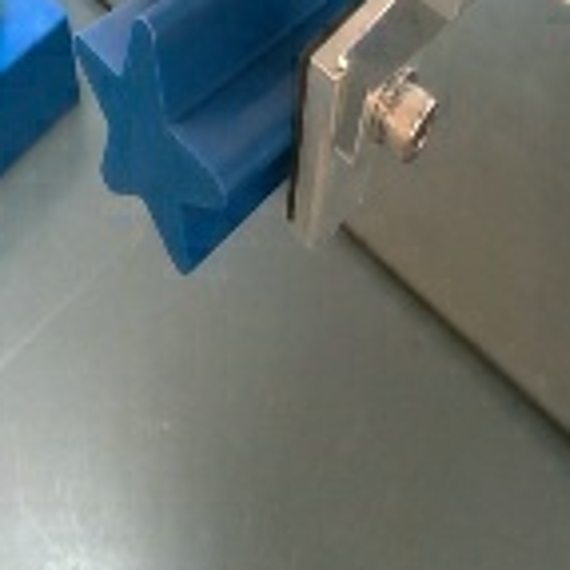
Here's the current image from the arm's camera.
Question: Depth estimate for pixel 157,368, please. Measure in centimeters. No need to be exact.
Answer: About 31 cm

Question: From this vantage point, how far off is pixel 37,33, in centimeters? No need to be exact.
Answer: About 33 cm

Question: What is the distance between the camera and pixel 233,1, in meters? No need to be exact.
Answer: About 0.12 m

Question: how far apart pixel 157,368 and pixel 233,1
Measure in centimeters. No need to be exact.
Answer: About 21 cm

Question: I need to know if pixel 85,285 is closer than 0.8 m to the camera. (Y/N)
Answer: Y

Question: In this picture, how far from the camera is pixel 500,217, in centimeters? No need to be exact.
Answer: About 32 cm

